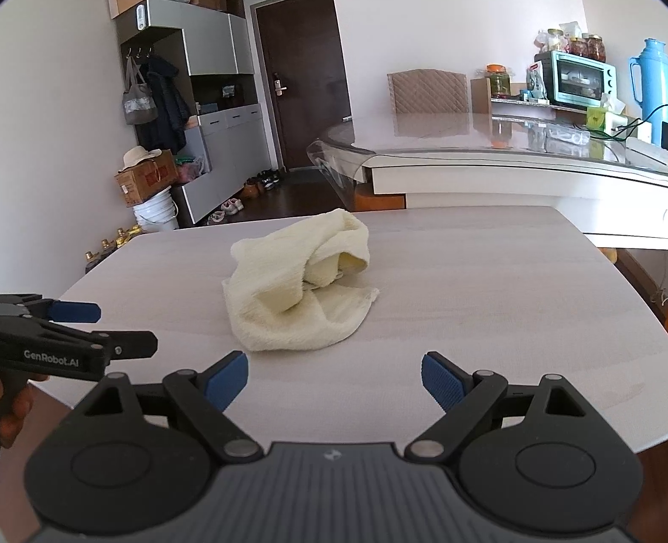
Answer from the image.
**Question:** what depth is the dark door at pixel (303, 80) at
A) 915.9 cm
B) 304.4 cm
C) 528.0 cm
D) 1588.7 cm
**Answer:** B

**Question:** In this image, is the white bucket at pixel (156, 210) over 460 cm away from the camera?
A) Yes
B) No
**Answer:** B

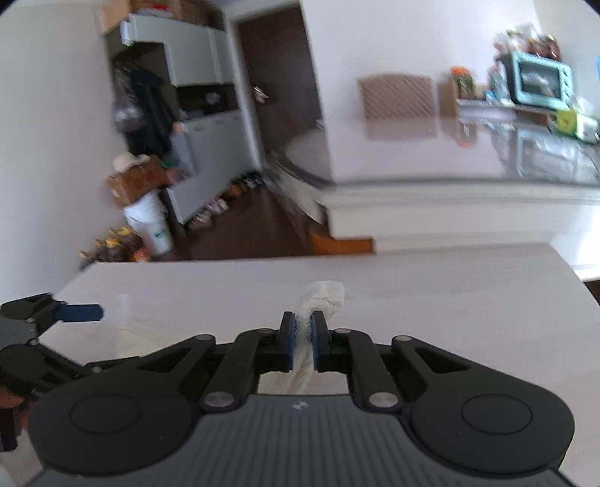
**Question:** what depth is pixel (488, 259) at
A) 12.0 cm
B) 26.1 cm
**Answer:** B

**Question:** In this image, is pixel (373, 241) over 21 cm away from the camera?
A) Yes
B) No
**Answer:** A

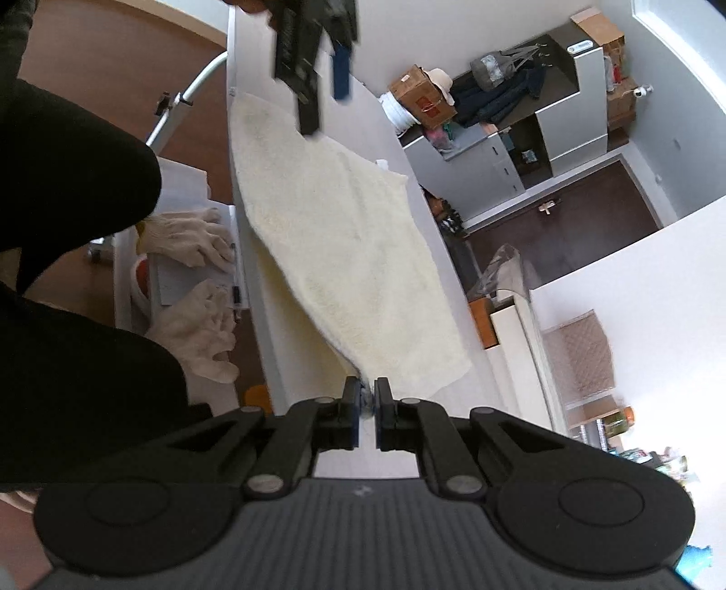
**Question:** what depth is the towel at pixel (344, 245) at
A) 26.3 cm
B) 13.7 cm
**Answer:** A

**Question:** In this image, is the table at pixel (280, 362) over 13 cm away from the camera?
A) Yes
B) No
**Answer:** A

